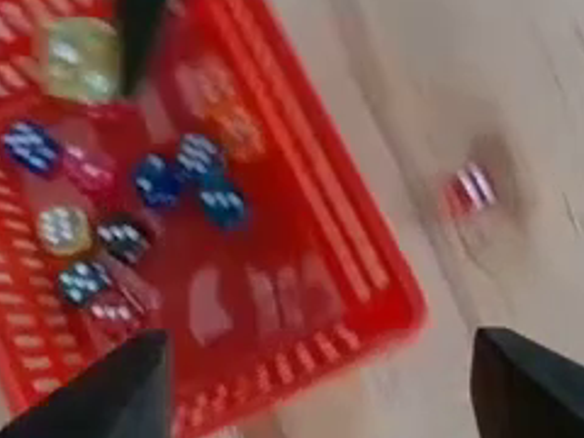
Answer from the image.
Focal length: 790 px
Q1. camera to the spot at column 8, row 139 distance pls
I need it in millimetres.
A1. 270 mm

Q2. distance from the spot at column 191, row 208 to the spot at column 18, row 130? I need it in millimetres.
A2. 66 mm

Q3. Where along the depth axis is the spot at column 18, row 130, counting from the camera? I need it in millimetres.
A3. 271 mm

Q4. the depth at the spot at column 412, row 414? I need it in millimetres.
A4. 265 mm

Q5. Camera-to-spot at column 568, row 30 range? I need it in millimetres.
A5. 290 mm

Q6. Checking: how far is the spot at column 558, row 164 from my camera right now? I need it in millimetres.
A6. 280 mm

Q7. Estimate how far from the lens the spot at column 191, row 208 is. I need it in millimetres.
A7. 275 mm

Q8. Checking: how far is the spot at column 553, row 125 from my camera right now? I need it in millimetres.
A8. 283 mm

